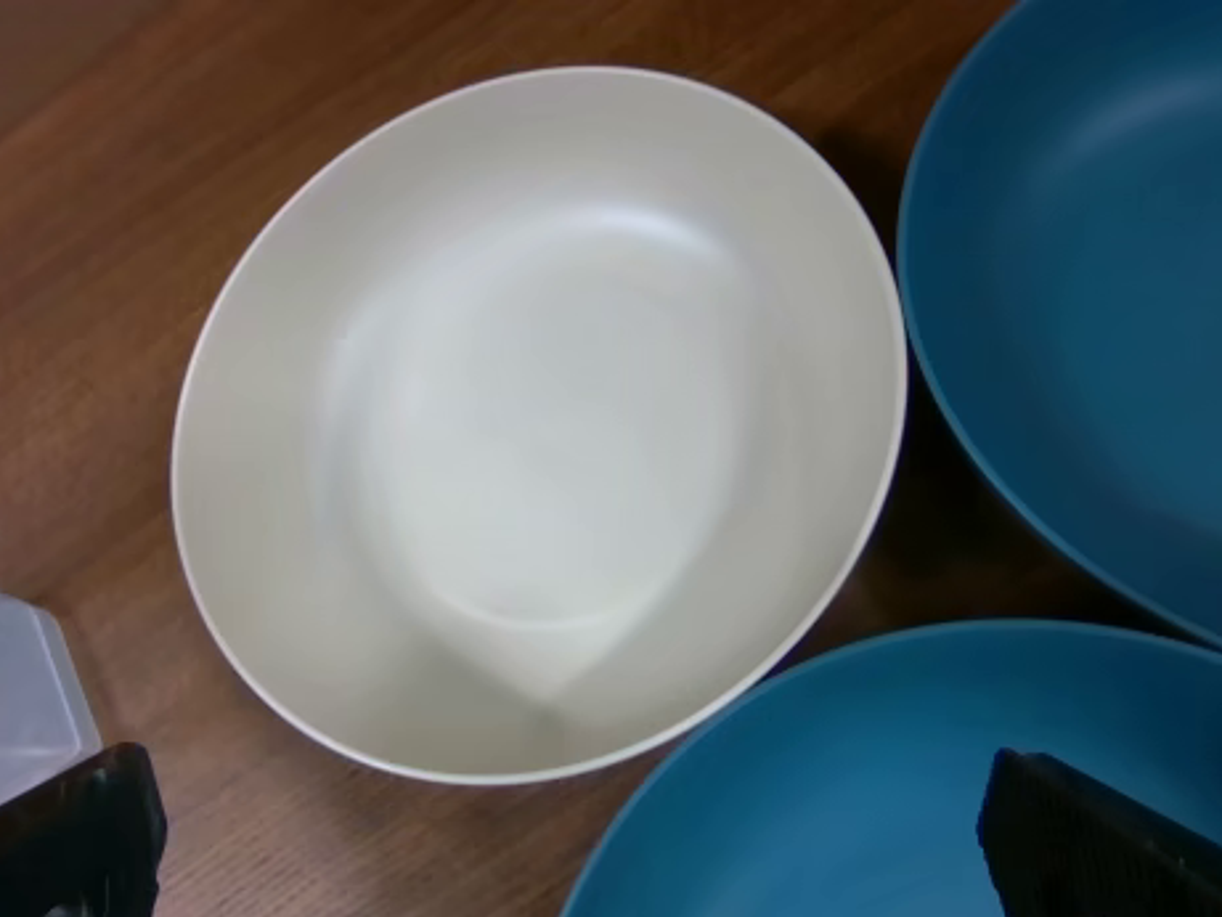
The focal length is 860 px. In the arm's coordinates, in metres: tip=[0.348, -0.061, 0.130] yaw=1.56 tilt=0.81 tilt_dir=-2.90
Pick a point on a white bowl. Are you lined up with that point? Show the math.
White bowl: at (544, 388)
Where the gripper would land, going straight down: (710, 789)
Offset right in the image ≈ -0.054 m
Offset up in the image ≈ 0.120 m
Image right, in the arm's axes = (cos(yaw), sin(yaw)) = (cos(1.56), sin(1.56)) = (0.011, 1.000)
Image up, in the arm's axes = (-sin(yaw), cos(yaw)) = (-1.000, 0.011)
Move = offset right × image right + offset up × image up = -0.054 × (0.011, 1.000) + 0.120 × (-1.000, 0.011) = (-0.121, -0.053) m
New position = tip + move = (0.348, -0.061) + (-0.121, -0.053) = (0.227, -0.114) m
Length of the move = √((-0.121)² + (-0.053)²) = 0.132 m
Lined up (within 0.02 m)? 0.132 ≥ 0.02, so no
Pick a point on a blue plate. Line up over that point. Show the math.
Blue plate: at (1175, 223)
Where the gripper would land, going straight down: (710, 789)
Offset right in the image ≈ 0.133 m
Offset up in the image ≈ 0.151 m
Image right, in the arm's axes = (cos(yaw), sin(yaw)) = (cos(1.56), sin(1.56)) = (0.011, 1.000)
Image up, in the arm's axes = (-sin(yaw), cos(yaw)) = (-1.000, 0.011)
Move = offset right × image right + offset up × image up = 0.133 × (0.011, 1.000) + 0.151 × (-1.000, 0.011) = (-0.150, 0.135) m
New position = tip + move = (0.348, -0.061) + (-0.150, 0.135) = (0.198, 0.074) m
Length of the move = √((-0.150)² + 0.135²) = 0.202 m
Already lined up (within 0.02 m)? 0.202 ≥ 0.02, so no
